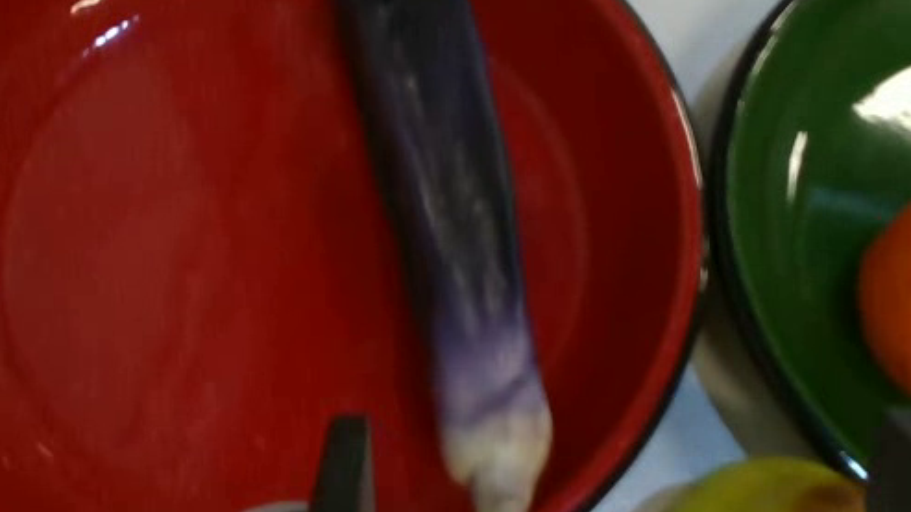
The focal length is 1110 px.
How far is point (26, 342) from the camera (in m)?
0.33
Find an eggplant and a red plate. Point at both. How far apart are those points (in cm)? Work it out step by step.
Eggplant: pixel (411, 32), depth ≈ 33.1 cm
Red plate: pixel (122, 287), depth ≈ 33.7 cm
Gap across the image ≈ 11.5 cm
Depth gap = 33.7 − 33.1 = 0.6 cm
Straight-line distance = √(gap across the image² + depth gap²) = √(11.5² + 0.6²) = 11.5 cm
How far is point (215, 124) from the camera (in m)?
0.36
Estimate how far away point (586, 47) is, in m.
0.35
